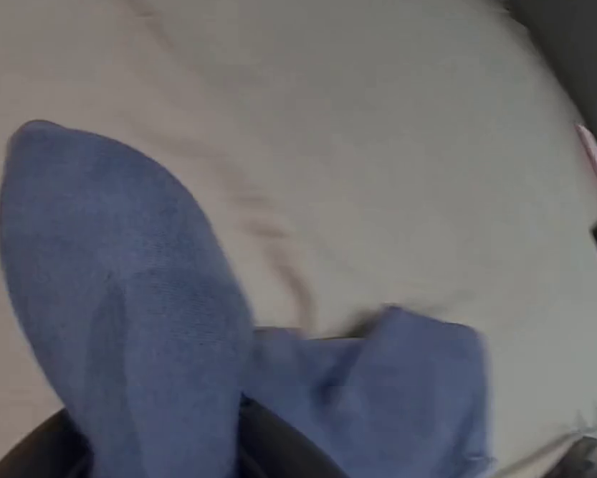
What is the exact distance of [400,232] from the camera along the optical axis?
0.396m

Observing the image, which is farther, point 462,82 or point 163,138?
point 462,82

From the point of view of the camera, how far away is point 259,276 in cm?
29.5

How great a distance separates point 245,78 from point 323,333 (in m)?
0.246

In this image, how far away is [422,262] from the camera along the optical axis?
397 mm

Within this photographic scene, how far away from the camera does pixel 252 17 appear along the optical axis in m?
0.431

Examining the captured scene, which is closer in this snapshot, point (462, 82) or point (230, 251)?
point (230, 251)

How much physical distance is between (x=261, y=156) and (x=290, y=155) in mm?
31

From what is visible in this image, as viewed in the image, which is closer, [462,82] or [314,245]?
[314,245]

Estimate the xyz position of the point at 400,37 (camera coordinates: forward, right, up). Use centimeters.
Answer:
(60.8, 18.3, 31.4)

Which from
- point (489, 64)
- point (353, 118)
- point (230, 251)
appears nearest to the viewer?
point (230, 251)

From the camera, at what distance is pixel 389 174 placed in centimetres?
42.6

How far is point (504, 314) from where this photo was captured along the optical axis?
1.467 feet

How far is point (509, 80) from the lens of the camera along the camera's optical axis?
83.4 cm

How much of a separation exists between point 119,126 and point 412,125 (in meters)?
0.356

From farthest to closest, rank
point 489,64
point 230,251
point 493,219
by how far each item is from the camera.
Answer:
point 489,64 → point 493,219 → point 230,251

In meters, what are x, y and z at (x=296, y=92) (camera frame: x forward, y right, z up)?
(0.406, 0.003, 0.149)

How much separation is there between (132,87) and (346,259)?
0.231m

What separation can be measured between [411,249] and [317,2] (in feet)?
1.218

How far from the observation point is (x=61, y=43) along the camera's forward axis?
0.283 metres

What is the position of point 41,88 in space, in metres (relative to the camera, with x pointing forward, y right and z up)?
(0.258, -0.196, 0.119)

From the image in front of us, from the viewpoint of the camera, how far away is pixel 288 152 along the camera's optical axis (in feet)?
1.186

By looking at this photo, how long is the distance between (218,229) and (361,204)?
0.150m
